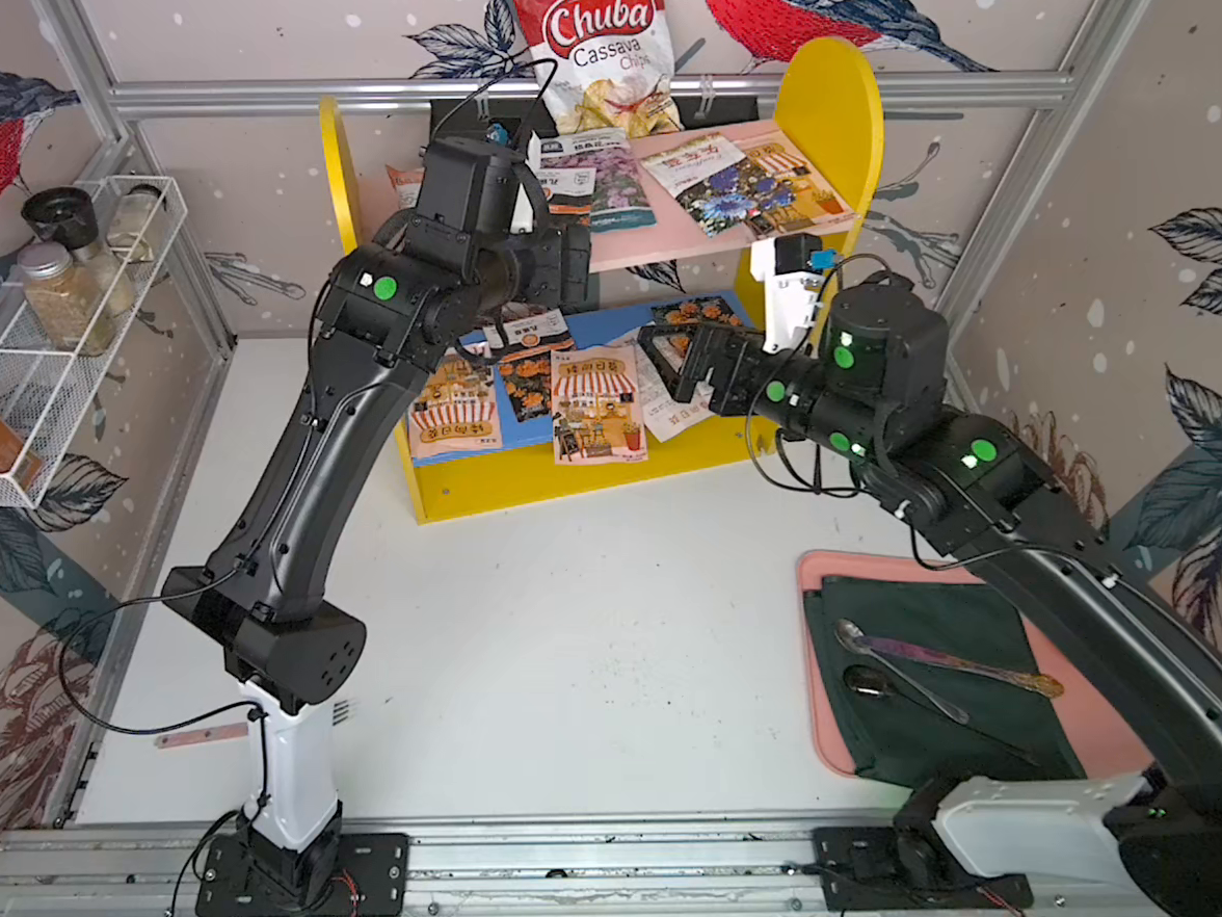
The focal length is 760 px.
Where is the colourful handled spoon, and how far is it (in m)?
(850, 633), 0.892 m
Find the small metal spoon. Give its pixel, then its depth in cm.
(955, 716), 83.8 cm
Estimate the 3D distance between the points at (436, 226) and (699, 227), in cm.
34.5
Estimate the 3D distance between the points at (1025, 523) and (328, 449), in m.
0.423
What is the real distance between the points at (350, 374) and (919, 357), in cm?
35.2
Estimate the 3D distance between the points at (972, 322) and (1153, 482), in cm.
41.9
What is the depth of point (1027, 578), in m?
0.448
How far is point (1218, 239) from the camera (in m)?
0.763
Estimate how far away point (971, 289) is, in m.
1.201
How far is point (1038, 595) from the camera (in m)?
0.447
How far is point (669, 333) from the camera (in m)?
0.601
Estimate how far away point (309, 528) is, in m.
0.462
